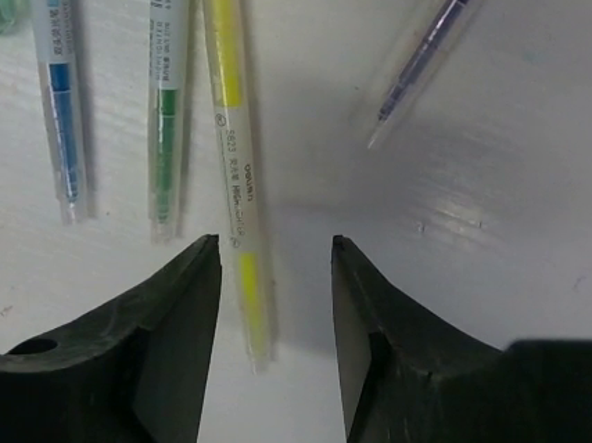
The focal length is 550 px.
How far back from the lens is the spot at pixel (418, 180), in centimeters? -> 16.5
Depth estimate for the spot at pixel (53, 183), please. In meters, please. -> 0.172
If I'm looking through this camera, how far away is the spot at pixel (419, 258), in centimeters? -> 17.9
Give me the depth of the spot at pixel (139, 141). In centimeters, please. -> 16.4
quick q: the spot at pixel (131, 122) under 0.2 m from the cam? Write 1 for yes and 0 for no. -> 1
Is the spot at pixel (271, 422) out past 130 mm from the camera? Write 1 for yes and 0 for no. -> 1
